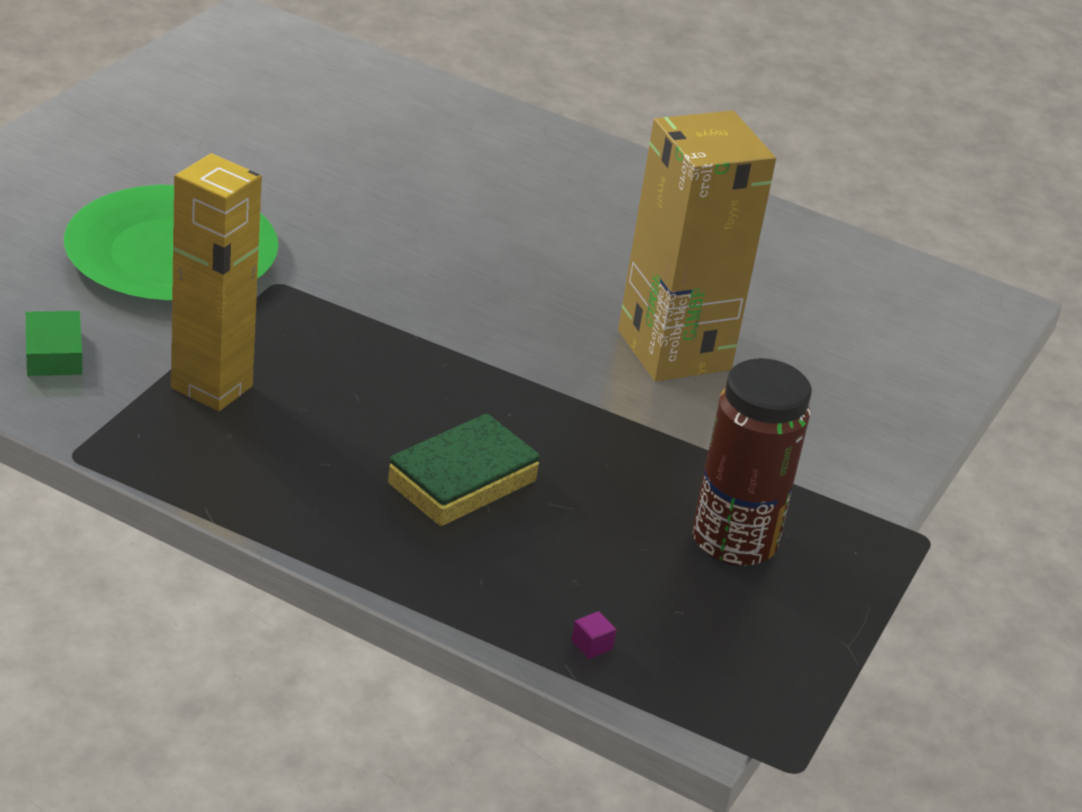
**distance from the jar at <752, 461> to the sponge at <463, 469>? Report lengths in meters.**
0.2 metres

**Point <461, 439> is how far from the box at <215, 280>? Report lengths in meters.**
0.2 metres

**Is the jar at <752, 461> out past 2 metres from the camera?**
no

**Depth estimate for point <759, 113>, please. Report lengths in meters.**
3.8 metres

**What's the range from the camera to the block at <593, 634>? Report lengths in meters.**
1.4 metres

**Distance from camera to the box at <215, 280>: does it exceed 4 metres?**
no

